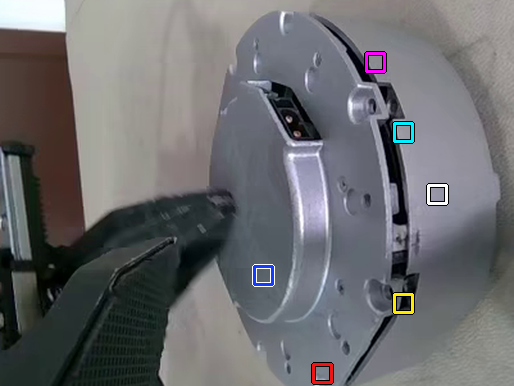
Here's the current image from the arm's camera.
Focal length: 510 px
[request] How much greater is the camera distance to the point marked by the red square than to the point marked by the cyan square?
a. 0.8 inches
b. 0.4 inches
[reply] a. 0.8 inches
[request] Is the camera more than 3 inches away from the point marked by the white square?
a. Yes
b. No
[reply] a. Yes
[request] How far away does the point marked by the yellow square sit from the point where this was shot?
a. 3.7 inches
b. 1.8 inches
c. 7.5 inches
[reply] a. 3.7 inches
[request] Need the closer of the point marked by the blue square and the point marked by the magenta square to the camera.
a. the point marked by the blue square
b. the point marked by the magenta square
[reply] b. the point marked by the magenta square
